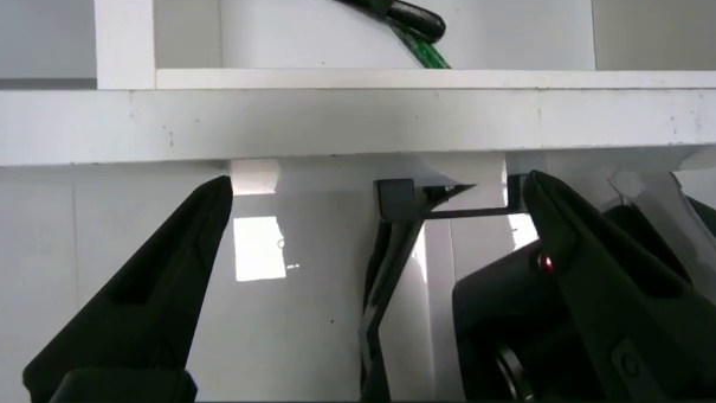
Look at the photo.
What is the depth value of point <269, 97>? (in centimeters)
Answer:
10.5 cm.
Estimate depth: point <567, 209>. (in centimeters)
Answer:
10.4 cm.
Need depth of point <238, 113> from the camera. (in centimeters)
Answer:
10.4 cm.
Work out how far point <375, 102> is from the camera's viewpoint. (in centimeters)
Answer:
10.9 cm.
Not the pixel distance, the real one: how far is point <269, 97> from point <567, 209>? (in centimeters)
Answer:
8.6 cm.
Range to point <260, 109>? (in centimeters)
Answer:
10.4 cm.
From the camera, how far is point <271, 154>? (in centimeters)
Answer:
10.5 cm.
